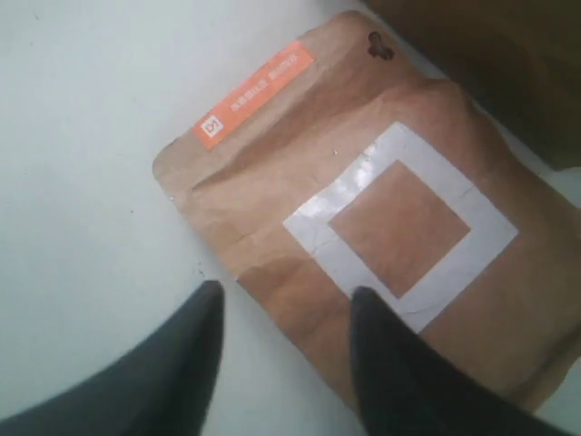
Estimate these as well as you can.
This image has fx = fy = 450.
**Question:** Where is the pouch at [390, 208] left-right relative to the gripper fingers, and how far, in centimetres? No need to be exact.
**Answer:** 4 centimetres to the right

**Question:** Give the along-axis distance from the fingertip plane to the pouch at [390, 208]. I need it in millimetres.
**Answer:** about 60 millimetres

